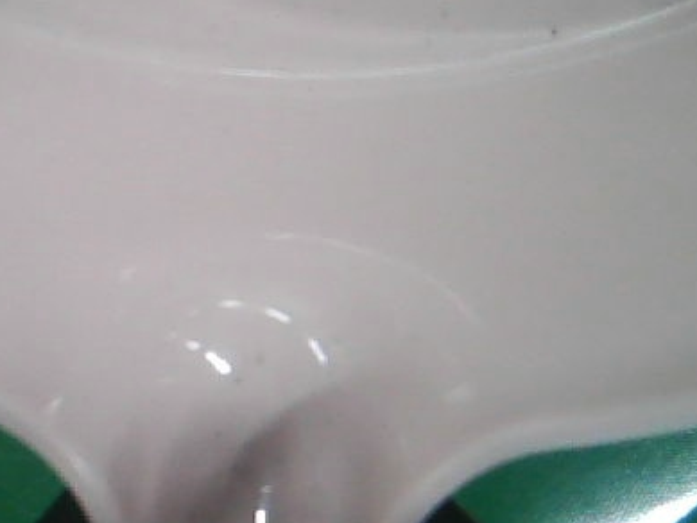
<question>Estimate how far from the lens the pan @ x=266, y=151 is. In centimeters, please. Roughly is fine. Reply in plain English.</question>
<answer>The pan @ x=266, y=151 sits 12 centimeters from the camera.</answer>
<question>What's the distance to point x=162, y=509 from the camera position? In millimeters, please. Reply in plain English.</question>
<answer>The camera is separated from point x=162, y=509 by 97 millimeters.</answer>
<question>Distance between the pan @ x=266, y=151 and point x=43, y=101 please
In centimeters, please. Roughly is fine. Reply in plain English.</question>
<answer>The distance of the pan @ x=266, y=151 from point x=43, y=101 is about 3 centimeters.</answer>
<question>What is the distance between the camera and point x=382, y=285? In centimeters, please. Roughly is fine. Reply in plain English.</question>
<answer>The depth of point x=382, y=285 is 12 centimeters.</answer>
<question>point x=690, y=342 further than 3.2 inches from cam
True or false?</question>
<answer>true</answer>
